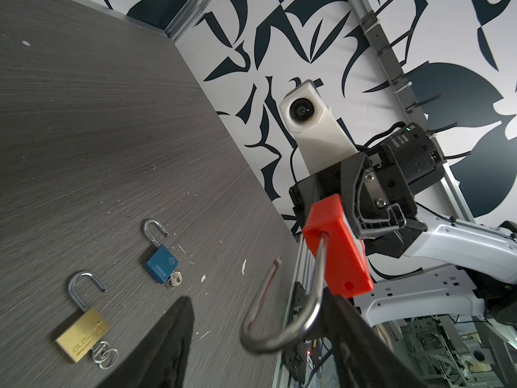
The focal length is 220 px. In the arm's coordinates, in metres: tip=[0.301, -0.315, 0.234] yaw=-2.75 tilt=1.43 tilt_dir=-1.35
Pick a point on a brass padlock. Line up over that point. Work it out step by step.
Brass padlock: at (77, 340)
Where the gripper would land: below the picture
Offset right in the picture ≈ -0.006 m
Offset up in the picture ≈ 0.031 m
Picture right, in the arm's axes = (cos(yaw), sin(yaw)) = (cos(-2.75), sin(-2.75)) = (-0.924, -0.382)
Picture up, in the arm's axes = (-sin(yaw), cos(yaw)) = (0.382, -0.924)
Move = offset right × picture right + offset up × picture up = -0.006 × (-0.924, -0.382) + 0.031 × (0.382, -0.924) = (0.017, -0.026) m
Goal = tip + move = (0.301, -0.315) + (0.017, -0.026) = (0.318, -0.341) m
Distance to move = √(0.017² + (-0.026)²) = 0.031 m
Lined up already (within 0.02 m)? 0.031 ≥ 0.02, so no
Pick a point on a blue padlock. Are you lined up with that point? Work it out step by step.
Blue padlock: at (161, 264)
Where the gripper would land: below the picture
Offset right in the picture ≈ 0.042 m
Offset up in the picture ≈ 0.121 m
Picture right, in the arm's axes = (cos(yaw), sin(yaw)) = (cos(-2.75), sin(-2.75)) = (-0.924, -0.382)
Picture up, in the arm's axes = (-sin(yaw), cos(yaw)) = (0.382, -0.924)
Move = offset right × picture right + offset up × picture up = 0.042 × (-0.924, -0.382) + 0.121 × (0.382, -0.924) = (0.007, -0.128) m
Goal = tip + move = (0.301, -0.315) + (0.007, -0.128) = (0.308, -0.443) m
Distance to move = √(0.007² + (-0.128)²) = 0.128 m
Lined up (within 0.02 m)? 0.128 ≥ 0.02, so no
